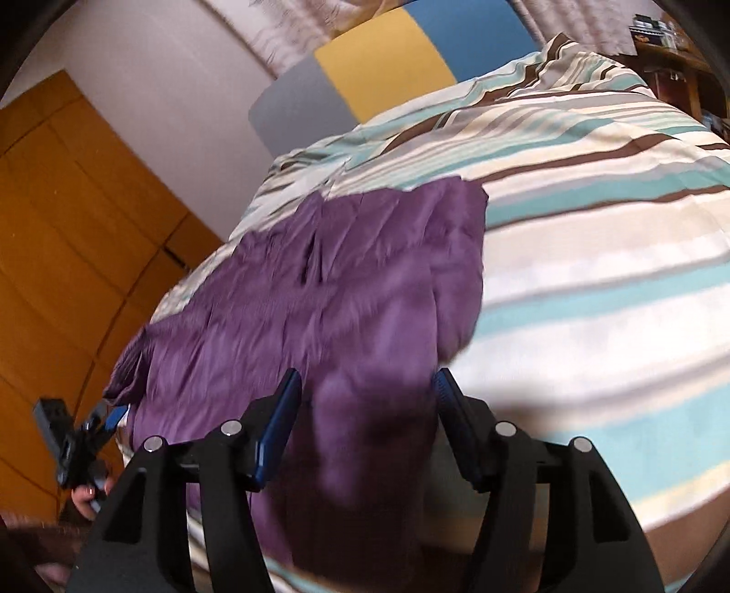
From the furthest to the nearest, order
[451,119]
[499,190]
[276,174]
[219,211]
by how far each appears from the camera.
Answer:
[219,211], [276,174], [451,119], [499,190]

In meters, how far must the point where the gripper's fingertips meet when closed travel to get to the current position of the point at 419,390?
0.025

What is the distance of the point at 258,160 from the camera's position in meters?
1.256

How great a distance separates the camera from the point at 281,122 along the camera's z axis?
84.5 cm

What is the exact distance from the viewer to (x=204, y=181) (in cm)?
135.4

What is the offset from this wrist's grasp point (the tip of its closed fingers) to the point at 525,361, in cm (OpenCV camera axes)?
(9.2, -0.4, 1.5)

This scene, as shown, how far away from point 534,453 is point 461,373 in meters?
0.100

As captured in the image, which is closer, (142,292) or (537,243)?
(537,243)

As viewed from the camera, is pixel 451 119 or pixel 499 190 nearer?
pixel 499 190

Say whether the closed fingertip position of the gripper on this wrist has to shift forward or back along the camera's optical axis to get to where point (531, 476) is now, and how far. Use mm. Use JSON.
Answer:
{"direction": "back", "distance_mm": 75}

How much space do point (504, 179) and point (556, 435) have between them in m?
0.235

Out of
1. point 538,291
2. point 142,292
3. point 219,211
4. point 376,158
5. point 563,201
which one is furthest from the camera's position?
point 219,211

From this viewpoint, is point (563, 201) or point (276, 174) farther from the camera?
point (276, 174)

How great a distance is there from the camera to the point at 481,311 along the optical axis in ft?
0.586

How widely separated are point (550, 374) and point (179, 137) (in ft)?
5.809

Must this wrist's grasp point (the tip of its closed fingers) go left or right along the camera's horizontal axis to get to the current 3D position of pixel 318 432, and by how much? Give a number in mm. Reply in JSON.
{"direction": "left", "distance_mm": 24}

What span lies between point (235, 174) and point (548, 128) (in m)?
1.532

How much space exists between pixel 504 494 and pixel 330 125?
1.044 m

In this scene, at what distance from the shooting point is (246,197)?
1447mm

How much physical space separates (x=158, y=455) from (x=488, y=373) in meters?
0.164

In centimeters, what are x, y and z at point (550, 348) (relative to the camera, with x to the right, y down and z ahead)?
(10.9, 2.5, 13.8)

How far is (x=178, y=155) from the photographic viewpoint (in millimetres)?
1187

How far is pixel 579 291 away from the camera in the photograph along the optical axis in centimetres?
14.4

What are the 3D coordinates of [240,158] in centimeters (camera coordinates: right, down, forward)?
(-66.1, -78.5, 124.4)

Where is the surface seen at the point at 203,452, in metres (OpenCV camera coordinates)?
(-0.046, 0.041, 0.062)

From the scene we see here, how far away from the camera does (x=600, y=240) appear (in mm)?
149

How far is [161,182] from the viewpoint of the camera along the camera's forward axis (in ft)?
4.434
